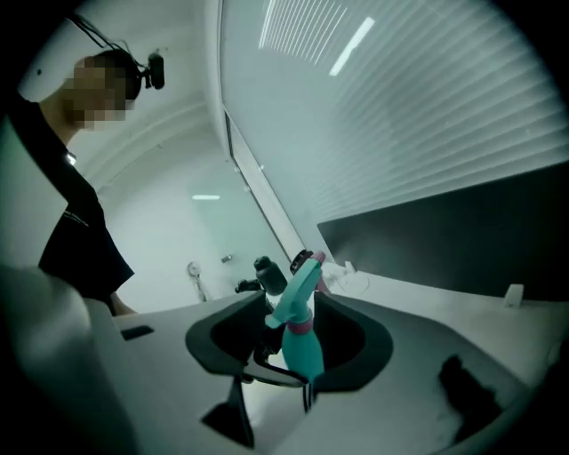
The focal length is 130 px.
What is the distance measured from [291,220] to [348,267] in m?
0.61

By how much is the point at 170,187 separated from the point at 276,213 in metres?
1.99

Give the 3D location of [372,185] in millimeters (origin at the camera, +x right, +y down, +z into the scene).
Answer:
(242, -119, 328)

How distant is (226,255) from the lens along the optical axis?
6.695 ft

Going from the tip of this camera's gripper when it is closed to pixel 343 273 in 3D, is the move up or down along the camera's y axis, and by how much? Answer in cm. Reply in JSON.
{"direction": "down", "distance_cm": 15.1}

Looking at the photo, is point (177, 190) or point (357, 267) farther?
point (177, 190)

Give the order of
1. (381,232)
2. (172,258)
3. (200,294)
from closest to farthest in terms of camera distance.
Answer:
(381,232) < (200,294) < (172,258)

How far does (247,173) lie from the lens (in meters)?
2.06

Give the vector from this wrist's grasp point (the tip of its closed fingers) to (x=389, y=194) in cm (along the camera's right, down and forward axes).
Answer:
(27.9, -14.1, 18.6)

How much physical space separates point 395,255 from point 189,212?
2550mm

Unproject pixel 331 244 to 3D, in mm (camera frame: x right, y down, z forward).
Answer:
(213, 80, 603)

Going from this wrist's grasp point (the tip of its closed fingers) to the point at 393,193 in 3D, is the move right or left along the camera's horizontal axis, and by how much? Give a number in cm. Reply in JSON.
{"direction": "right", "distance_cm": 28.3}

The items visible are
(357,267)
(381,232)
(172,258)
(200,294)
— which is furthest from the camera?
(172,258)

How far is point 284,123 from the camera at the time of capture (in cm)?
49.9

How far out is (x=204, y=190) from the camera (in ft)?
6.66

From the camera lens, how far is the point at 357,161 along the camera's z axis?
326mm

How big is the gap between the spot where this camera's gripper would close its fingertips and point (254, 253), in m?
2.11

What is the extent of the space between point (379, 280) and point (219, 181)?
2426mm

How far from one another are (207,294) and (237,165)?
2.04m

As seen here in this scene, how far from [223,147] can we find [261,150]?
5.382 ft

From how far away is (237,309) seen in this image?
75 millimetres

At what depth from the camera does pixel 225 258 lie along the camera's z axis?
2026mm

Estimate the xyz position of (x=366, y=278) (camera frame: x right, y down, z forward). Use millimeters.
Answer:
(309, 194, 446)

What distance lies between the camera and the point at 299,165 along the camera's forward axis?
0.58 m

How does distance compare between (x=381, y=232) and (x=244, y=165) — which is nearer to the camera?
(x=381, y=232)

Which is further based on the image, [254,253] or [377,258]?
[254,253]

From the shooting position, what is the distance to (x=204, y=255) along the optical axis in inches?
77.77
